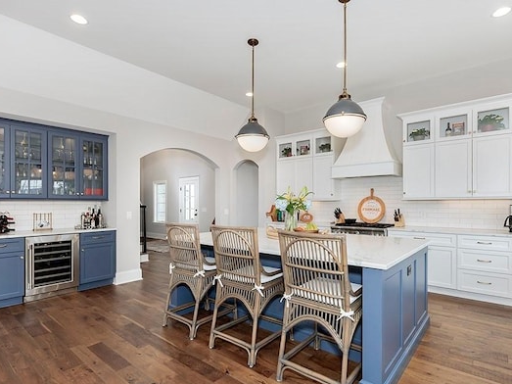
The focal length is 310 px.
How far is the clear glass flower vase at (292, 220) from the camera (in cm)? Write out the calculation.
Endpoints: (294, 211), (293, 230)
Physical span ≈ 18.9 cm
Apparent span = √((294 − 293)² + (230 − 211)²) = 19 px
Depth = focal length × physical span ÷ apparent span = 310 × 18.9 ÷ 19 = 308.4 cm
